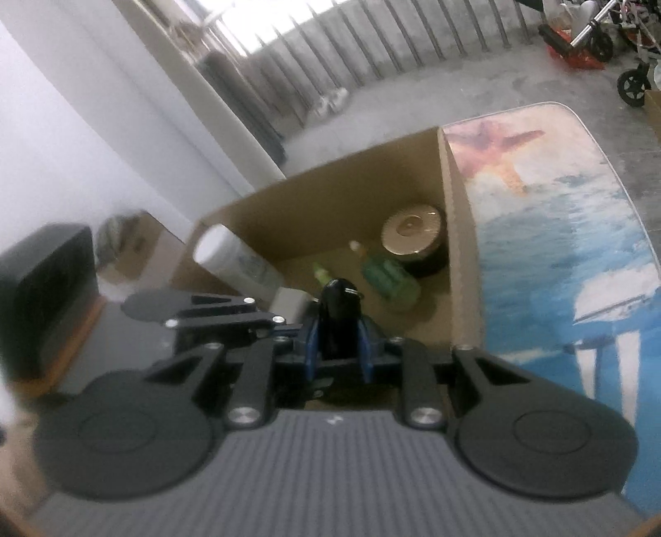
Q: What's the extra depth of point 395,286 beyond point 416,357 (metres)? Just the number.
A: 0.175
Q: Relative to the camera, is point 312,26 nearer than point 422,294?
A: No
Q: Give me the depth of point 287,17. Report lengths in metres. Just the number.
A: 1.588
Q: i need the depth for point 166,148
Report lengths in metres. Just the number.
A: 1.042
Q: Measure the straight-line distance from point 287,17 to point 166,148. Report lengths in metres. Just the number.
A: 1.327
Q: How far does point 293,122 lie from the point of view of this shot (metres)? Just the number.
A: 1.991
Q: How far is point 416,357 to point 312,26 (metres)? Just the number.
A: 2.182
